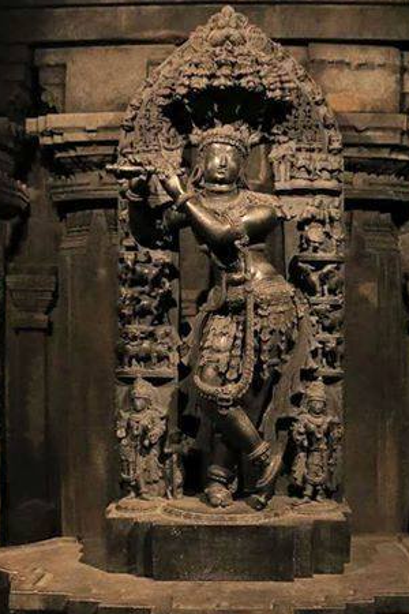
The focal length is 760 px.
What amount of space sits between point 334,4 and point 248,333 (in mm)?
3045

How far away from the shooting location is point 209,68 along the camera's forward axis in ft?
17.0

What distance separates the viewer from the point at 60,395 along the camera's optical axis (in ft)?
21.8

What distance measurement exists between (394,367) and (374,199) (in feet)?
4.59

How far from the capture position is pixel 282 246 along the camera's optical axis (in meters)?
5.79

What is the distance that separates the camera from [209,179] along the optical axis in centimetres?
513

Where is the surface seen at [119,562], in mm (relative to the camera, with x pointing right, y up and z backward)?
(-544, -1637, -4835)

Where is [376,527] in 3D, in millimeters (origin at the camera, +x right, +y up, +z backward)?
(1424, -1820, -6129)

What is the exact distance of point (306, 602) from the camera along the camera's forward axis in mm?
4226

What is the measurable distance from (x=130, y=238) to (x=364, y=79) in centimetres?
247

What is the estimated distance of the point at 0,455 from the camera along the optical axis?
6.58m

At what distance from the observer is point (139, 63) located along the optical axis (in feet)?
20.8

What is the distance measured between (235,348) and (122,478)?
1.19 metres

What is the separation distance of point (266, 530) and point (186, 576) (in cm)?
57

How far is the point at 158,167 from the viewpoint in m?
5.19

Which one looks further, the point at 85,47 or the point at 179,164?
the point at 85,47

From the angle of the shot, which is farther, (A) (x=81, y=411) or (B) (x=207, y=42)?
(A) (x=81, y=411)

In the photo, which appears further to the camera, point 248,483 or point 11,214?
point 11,214

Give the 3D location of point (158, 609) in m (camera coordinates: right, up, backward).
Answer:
(-0.25, -1.65, -4.10)

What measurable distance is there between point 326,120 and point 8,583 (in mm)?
3688

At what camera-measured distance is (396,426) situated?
244 inches
